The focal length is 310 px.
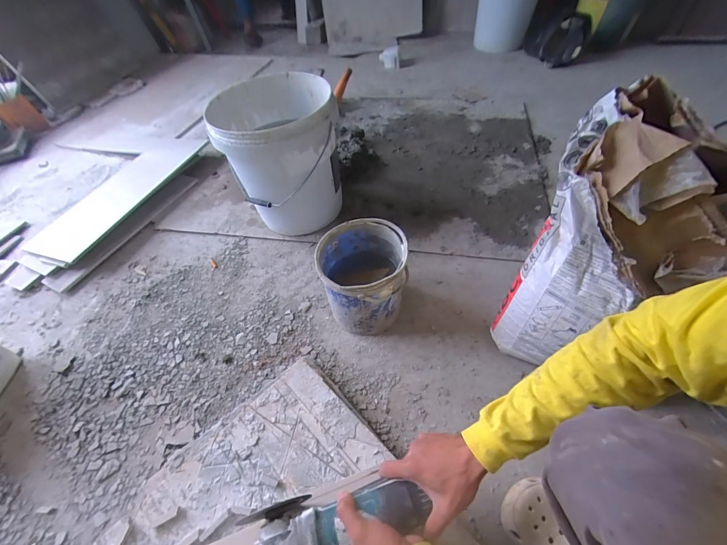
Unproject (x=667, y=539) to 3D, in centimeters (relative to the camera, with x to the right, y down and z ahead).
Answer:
(17.0, 14.9, 17.2)

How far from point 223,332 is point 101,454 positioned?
29.4 centimetres

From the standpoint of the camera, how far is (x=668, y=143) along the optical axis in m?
0.323

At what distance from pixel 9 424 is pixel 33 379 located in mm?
90

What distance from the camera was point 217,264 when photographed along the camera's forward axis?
2.734ft

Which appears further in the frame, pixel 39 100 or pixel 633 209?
pixel 39 100

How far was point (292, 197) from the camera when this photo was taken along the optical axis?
2.400 ft

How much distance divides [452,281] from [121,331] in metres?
0.800

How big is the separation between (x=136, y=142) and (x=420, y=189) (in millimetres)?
1100

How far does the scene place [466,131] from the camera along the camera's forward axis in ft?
3.523

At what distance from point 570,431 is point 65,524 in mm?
776

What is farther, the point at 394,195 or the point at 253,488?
the point at 394,195

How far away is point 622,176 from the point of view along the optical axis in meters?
0.346

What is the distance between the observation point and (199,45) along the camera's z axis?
179.9 centimetres

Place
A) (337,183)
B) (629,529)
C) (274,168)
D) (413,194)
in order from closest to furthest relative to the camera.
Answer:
(629,529) → (274,168) → (337,183) → (413,194)

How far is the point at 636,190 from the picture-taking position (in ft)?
1.126

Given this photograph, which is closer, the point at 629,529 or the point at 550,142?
the point at 629,529

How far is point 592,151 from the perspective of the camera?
36.0 centimetres

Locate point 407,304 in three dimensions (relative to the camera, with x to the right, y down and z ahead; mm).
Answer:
(103, 74, 721)

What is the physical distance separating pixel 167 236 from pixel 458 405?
90.2cm

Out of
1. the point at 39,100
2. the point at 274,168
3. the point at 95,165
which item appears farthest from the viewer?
the point at 39,100

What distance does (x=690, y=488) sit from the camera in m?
0.177

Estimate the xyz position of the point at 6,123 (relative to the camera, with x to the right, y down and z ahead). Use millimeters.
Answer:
(-1417, -593, 1216)
